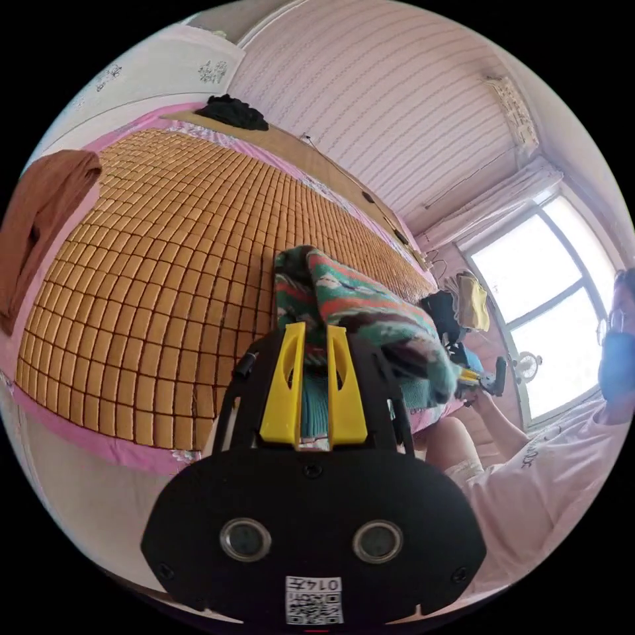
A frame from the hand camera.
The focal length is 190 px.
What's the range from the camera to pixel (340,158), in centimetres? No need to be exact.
126 centimetres

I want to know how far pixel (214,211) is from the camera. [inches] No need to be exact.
11 inches

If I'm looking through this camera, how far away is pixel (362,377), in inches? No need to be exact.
3 inches

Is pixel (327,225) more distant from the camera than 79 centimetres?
No

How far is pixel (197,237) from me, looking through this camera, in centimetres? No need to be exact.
25 centimetres

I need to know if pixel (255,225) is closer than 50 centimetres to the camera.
Yes

